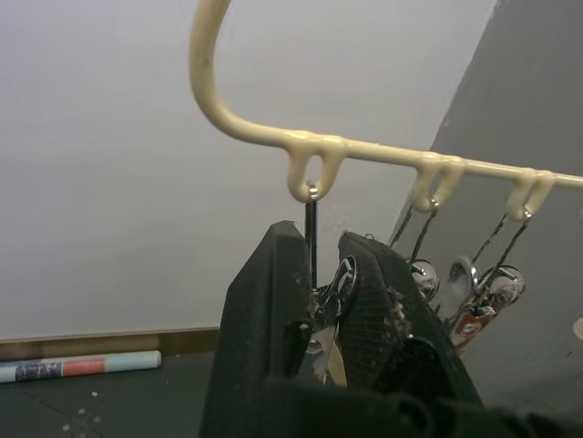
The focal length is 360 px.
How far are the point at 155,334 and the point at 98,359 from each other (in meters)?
0.139

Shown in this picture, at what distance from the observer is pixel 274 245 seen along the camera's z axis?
7.7 centimetres

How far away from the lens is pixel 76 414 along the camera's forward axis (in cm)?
79.7

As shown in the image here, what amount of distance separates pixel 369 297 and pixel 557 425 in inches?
1.41

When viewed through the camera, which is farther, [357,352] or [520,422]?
[357,352]

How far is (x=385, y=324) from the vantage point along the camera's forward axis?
0.068m

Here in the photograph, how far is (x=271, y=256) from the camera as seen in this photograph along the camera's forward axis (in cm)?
7.4

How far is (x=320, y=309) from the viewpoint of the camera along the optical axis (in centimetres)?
9.3

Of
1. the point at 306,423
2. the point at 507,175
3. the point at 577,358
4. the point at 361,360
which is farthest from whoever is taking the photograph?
the point at 577,358

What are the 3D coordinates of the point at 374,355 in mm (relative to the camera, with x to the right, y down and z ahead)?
(16, 26, 69)

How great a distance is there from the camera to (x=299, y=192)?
0.109 m

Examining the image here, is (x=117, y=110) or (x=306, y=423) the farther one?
(x=117, y=110)

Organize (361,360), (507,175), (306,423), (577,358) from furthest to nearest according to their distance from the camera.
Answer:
1. (577,358)
2. (507,175)
3. (361,360)
4. (306,423)

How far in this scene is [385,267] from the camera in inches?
3.03

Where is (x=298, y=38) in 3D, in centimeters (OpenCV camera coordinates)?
(1.2, -30.6, 60.5)

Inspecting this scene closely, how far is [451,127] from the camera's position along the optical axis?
0.798 m

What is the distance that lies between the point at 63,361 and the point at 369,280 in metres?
0.977

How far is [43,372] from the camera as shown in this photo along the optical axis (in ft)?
2.664

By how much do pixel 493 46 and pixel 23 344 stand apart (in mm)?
1164

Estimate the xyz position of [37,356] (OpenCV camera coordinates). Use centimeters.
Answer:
(-57.3, 31.1, 79.9)

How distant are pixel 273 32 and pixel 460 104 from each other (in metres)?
0.445

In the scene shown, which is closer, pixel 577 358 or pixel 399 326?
pixel 399 326
